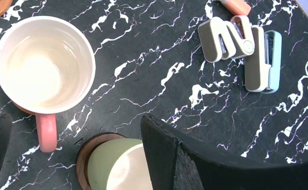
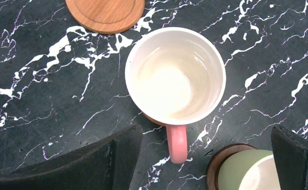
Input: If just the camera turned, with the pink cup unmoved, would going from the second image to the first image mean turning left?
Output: no
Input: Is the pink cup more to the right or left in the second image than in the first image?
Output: right
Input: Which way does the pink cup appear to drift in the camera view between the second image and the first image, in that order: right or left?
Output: left
